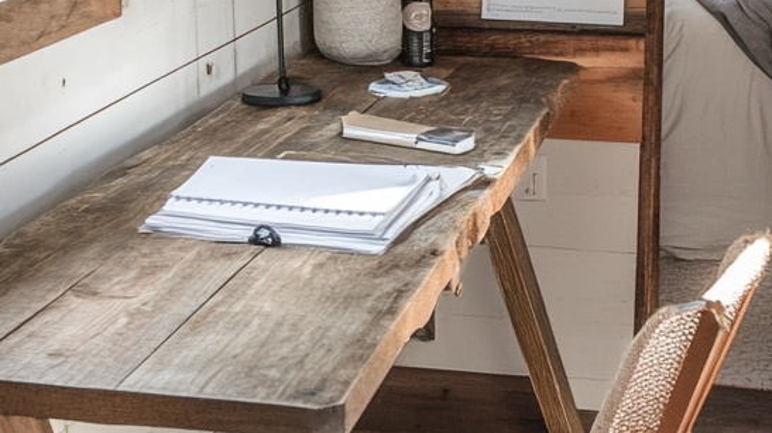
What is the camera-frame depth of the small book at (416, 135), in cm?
265.8
